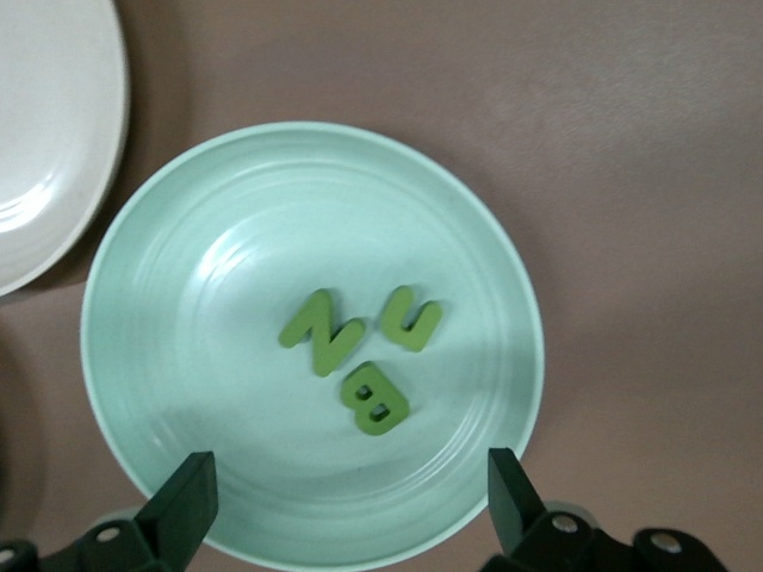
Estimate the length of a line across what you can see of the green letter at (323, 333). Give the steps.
Physical size ≈ 2.9 cm
Endpoints: (298, 312), (347, 354)
Apparent size = √((347 − 298)² + (354 − 312)²) = 65 px
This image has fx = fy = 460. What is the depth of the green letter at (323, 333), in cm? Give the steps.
Distance = focal length × physical size / apparent size = 460 × 2.9 / 65 = 20.5 cm
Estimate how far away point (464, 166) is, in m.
0.204
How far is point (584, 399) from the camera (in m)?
0.217
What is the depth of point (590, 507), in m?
0.226
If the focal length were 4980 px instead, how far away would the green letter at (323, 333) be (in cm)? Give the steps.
Distance = focal length × physical size / apparent size = 4980 × 2.9 / 65 = 222.2 cm
